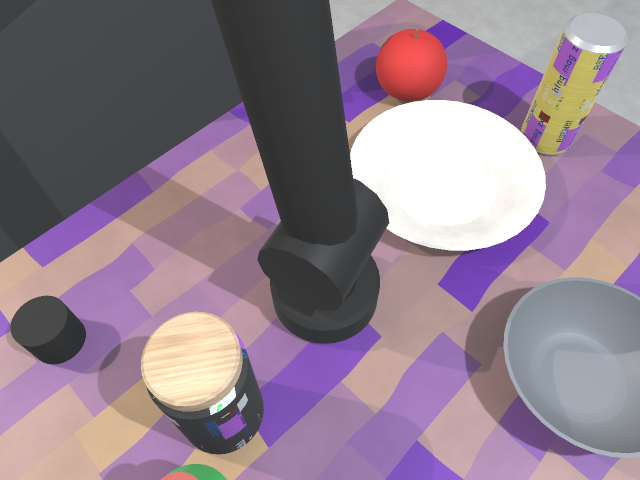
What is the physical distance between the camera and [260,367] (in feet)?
1.46

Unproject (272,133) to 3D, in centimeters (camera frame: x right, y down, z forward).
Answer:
(-2.5, -5.6, 28.7)

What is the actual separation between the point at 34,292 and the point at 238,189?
0.21 m

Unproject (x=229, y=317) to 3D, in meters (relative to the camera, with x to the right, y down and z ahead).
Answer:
(-0.078, 0.067, 0.468)

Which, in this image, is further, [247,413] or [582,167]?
[582,167]

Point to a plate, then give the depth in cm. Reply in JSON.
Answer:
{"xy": [450, 174], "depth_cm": 54.6}

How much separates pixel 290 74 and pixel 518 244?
330 mm

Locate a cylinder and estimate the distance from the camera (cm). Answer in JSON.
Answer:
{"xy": [48, 330], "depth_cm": 42.1}

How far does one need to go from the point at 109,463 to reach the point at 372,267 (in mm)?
252

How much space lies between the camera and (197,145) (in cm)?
57.7

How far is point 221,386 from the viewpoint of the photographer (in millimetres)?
309

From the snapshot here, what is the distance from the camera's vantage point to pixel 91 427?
41.9cm

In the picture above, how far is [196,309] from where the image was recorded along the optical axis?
0.47m

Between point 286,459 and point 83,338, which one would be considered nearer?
point 286,459

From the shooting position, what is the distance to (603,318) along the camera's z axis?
0.45 meters

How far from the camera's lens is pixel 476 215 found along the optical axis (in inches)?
20.42

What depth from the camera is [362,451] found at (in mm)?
408

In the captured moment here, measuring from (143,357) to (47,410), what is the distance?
0.17 m

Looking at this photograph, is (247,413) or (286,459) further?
(286,459)
